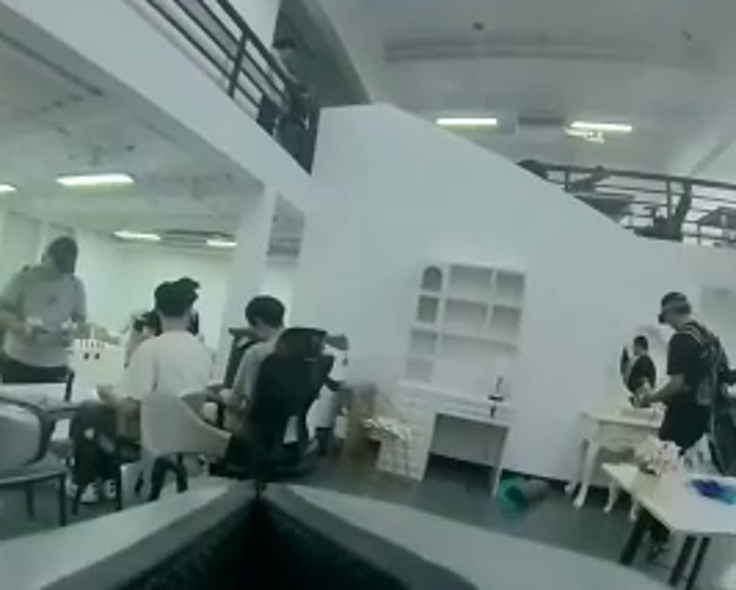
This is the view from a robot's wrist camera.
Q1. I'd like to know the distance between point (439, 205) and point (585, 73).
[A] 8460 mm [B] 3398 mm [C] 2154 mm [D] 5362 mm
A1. D

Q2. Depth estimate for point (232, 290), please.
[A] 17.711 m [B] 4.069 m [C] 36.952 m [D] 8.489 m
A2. B

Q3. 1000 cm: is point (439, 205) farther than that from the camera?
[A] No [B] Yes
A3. A

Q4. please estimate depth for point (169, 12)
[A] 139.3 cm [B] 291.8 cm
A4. B

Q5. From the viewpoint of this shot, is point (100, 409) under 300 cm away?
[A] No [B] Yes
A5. B

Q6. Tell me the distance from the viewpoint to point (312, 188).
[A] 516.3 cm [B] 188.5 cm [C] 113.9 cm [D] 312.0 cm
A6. A

